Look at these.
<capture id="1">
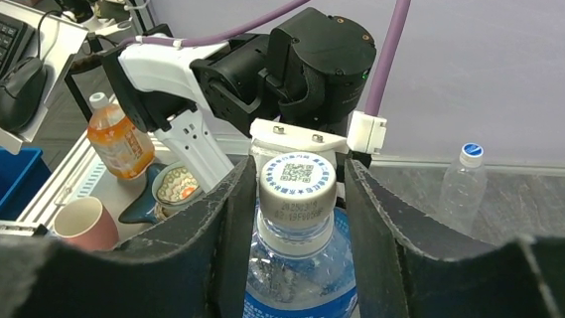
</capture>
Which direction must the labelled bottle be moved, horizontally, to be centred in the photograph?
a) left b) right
a) left
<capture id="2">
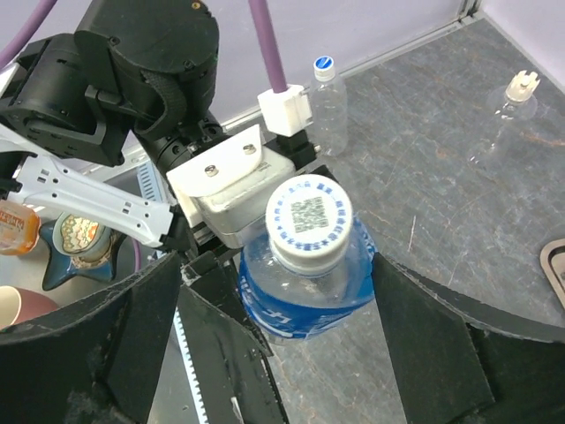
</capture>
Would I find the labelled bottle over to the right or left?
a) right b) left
b) left
